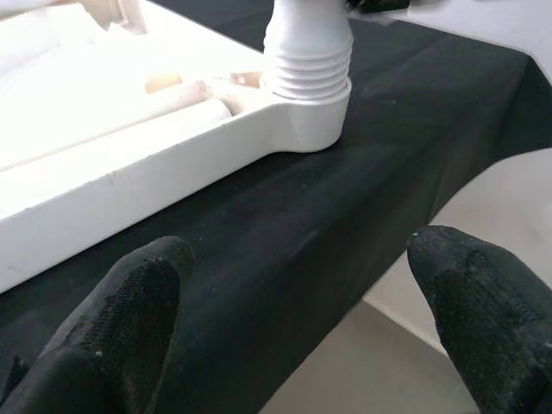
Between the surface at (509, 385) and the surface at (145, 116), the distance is 19.5 centimetres.
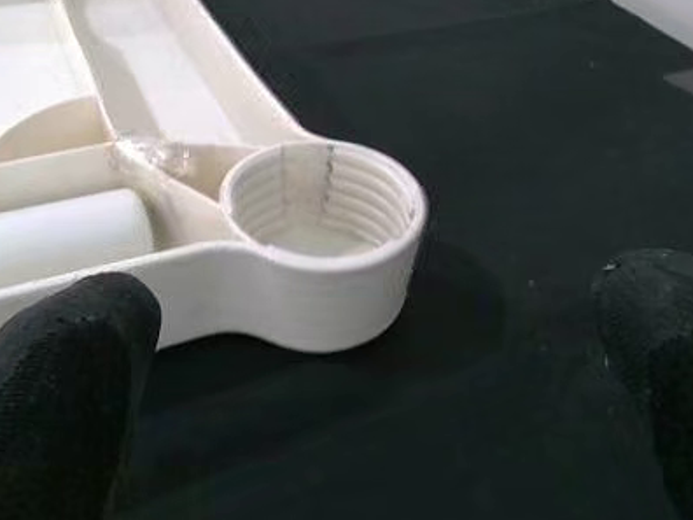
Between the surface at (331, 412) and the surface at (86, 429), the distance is 12.5 centimetres.
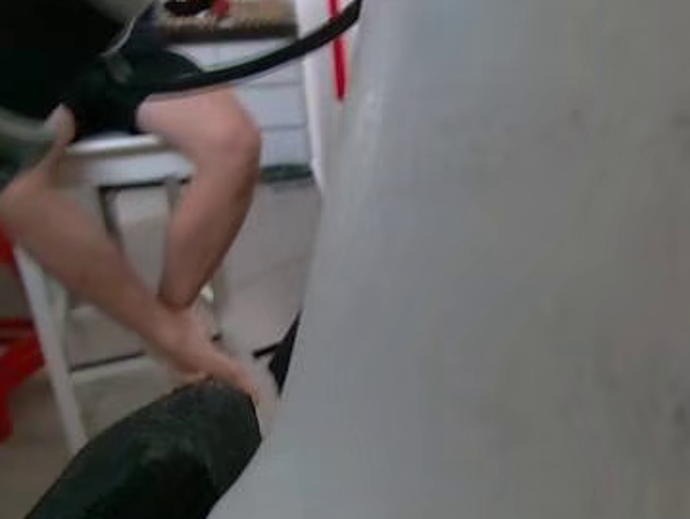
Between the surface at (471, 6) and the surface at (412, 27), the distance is 0.6 centimetres.
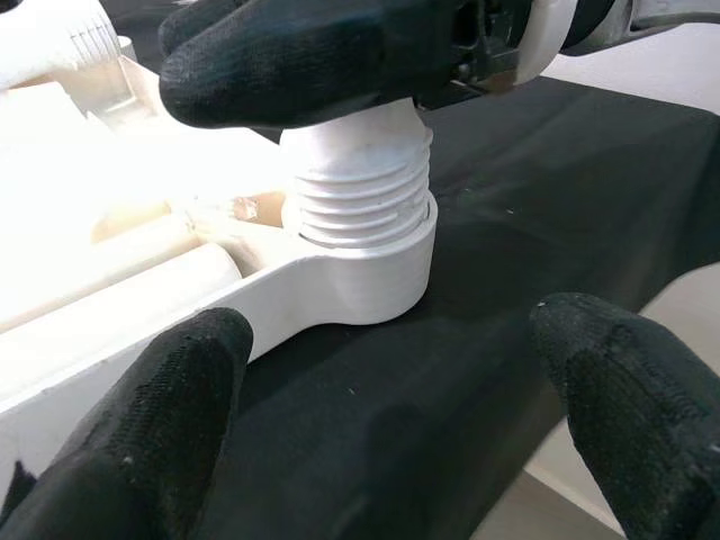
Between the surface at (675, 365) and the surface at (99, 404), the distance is 8.4 centimetres.
